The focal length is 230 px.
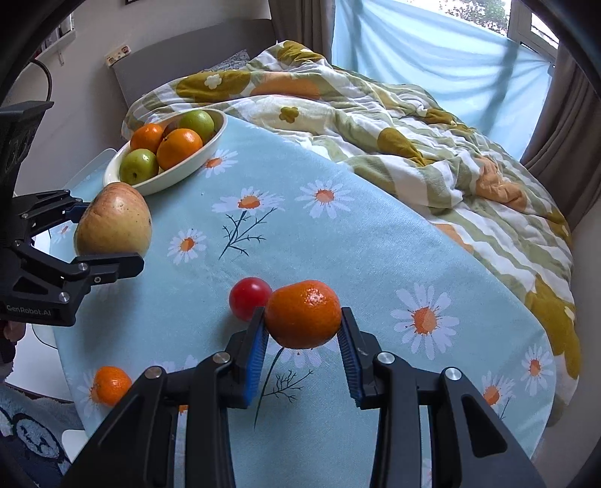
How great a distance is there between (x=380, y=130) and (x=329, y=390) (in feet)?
2.063

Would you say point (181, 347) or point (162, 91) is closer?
point (181, 347)

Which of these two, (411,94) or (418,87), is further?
(418,87)

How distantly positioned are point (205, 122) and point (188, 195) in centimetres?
10.7

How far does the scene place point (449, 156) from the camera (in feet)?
1.812

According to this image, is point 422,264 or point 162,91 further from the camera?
point 162,91

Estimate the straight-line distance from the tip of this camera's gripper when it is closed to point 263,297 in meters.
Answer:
0.030

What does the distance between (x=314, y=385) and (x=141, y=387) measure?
0.112m

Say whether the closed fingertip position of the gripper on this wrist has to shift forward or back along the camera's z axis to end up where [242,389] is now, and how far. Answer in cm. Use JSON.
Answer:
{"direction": "back", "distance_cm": 6.5}

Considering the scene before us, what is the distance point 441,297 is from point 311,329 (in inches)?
5.11

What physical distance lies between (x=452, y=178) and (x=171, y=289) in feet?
1.962

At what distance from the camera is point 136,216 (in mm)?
128

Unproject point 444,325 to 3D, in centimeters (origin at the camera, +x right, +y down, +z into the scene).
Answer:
(11.3, 5.4, 15.1)

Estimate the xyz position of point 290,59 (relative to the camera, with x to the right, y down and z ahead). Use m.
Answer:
(-0.045, -0.885, 0.752)

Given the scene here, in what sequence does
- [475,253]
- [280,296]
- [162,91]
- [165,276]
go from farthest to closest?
1. [162,91]
2. [475,253]
3. [165,276]
4. [280,296]

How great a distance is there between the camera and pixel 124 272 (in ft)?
0.401

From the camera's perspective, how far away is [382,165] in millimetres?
411

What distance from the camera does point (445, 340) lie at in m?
0.145

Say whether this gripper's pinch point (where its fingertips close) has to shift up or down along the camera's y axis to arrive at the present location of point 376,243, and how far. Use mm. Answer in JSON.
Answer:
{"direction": "up", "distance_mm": 48}

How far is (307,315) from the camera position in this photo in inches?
3.85

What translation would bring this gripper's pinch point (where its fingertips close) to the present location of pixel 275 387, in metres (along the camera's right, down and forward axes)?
(-0.018, 0.051, 0.006)

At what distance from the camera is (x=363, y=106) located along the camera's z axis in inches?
26.27

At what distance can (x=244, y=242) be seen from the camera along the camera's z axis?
0.643 feet

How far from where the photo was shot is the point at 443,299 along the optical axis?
0.163 m

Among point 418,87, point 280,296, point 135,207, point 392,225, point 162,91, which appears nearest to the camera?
point 280,296

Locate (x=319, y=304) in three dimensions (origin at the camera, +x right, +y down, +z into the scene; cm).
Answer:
(0.8, 2.1, 10.1)

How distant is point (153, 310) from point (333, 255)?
0.525ft
